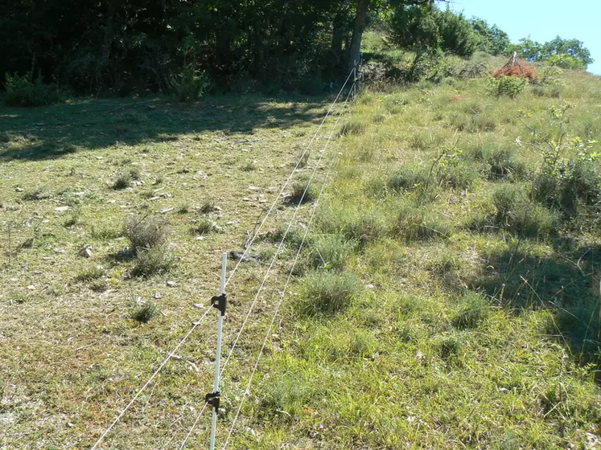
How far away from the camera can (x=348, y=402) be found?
325 centimetres

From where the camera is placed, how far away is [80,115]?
11.8 metres

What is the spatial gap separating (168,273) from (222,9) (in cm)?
1365

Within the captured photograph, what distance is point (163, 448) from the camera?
2.91 meters

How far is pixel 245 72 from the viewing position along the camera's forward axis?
16594mm

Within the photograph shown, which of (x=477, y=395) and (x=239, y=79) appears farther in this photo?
(x=239, y=79)

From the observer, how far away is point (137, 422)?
309 centimetres

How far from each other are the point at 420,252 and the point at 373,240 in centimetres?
51

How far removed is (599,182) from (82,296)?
5966mm

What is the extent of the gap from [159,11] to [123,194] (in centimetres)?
1205

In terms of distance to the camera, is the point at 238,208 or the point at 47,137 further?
the point at 47,137

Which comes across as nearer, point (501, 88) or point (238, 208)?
point (238, 208)

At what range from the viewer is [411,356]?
12.1ft

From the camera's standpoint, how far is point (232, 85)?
16.1 m

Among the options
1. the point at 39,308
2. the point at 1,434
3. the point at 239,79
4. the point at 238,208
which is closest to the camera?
the point at 1,434

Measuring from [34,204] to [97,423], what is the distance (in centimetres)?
427

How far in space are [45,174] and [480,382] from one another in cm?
681

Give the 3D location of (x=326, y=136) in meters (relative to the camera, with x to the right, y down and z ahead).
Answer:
(0.52, -1.79, 10.08)

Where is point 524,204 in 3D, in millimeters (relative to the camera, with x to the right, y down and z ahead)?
(2614, -239, 5836)

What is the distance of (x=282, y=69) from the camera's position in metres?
16.8

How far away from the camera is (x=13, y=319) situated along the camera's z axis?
398cm

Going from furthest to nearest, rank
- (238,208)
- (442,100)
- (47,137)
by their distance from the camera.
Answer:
(442,100)
(47,137)
(238,208)

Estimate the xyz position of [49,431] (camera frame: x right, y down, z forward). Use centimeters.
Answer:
(-149, 123, 298)
